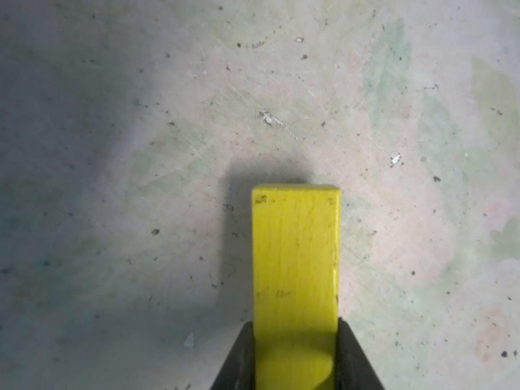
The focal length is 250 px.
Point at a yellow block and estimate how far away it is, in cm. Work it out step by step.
Pixel: (306, 340)
Edges: (253, 287), (337, 287)
Size in pixels = 337 - 253 = 84 px
Physical size ≈ 2.5 cm
Depth = focal length * physical size / size in pixels = 250 * 2.5 / 84 = 7.4 cm
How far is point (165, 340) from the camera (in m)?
0.096
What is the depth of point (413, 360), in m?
0.121
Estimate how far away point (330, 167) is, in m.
0.101
